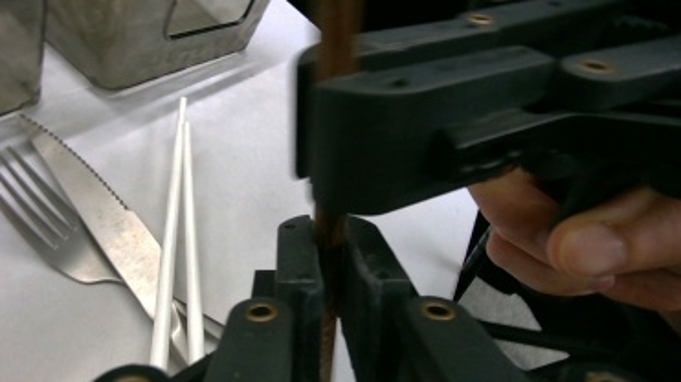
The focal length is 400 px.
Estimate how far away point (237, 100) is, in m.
0.28
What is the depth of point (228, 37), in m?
0.29
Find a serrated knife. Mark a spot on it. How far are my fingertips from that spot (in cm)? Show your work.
Where the fingertips would meet: pixel (325, 247), depth ≈ 11.4 cm
Serrated knife: pixel (127, 243), depth ≈ 17.5 cm
Forward = object depth - fingertip depth = 17.5 - 11.4 = 6.1 cm
Right of the fingertips ≈ -8.2 cm
Down from the fingertips ≈ 0.2 cm
Straight-line distance = √(forward² + right² + down²) = √(6.1² + (-8.2)² + 0.2²) = 10.2 cm
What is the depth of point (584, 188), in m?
0.10
